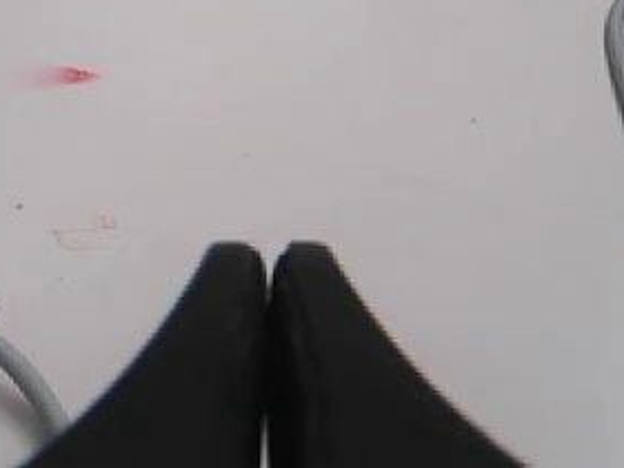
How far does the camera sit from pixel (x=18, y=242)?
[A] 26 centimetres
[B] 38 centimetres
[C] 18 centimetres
B
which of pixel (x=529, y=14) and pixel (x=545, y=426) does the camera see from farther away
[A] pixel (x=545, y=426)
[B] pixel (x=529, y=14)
B
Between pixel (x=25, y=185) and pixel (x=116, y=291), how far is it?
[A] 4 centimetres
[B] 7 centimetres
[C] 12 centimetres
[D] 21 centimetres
B
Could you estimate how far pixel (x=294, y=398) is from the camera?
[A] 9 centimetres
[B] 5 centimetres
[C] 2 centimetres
A
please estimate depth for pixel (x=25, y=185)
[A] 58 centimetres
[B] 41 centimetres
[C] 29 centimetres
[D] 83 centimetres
B
